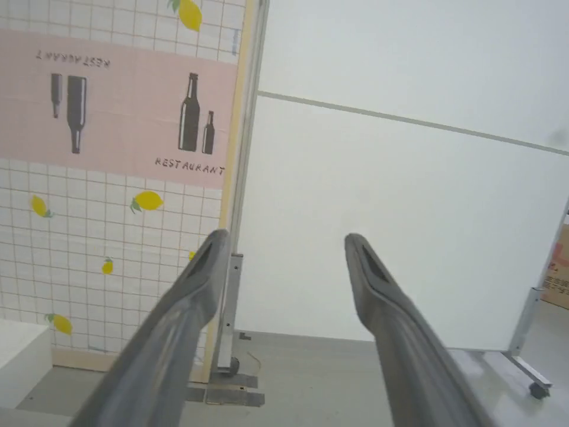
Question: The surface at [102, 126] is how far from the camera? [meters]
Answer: 0.701

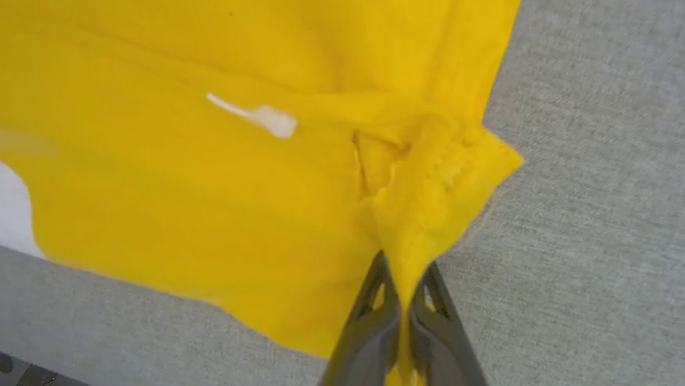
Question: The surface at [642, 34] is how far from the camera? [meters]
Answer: 0.095

